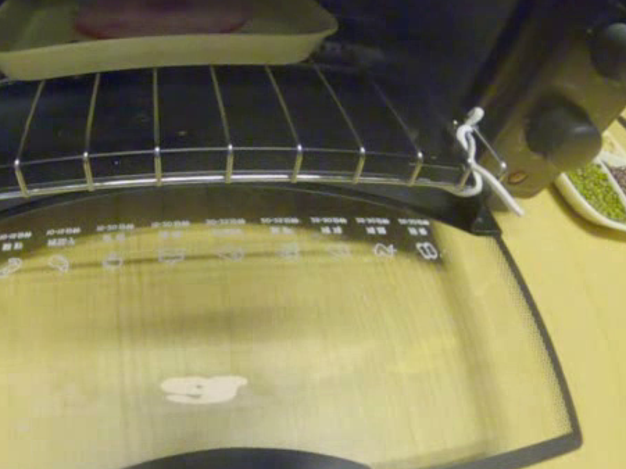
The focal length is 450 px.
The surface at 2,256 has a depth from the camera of 0.168 metres.
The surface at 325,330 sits 0.183 metres from the camera.
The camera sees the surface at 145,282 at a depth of 0.176 metres.
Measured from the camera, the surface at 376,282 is 0.206 metres away.
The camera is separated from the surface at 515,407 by 0.185 metres.
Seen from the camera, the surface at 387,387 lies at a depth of 0.174 metres.
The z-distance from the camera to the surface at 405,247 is 0.225 metres.
